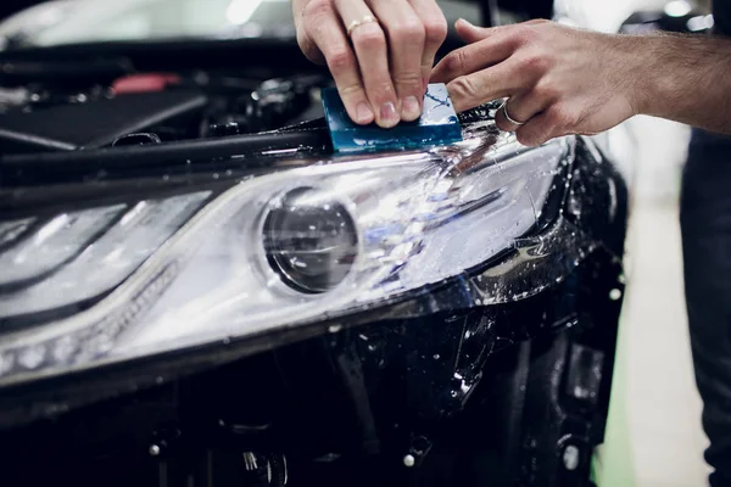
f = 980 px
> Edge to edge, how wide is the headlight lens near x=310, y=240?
76 mm.
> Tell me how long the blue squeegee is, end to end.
100 mm.
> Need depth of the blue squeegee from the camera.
753 mm.
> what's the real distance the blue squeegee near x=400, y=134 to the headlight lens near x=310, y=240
121 mm.
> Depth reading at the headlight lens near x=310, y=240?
693 mm.
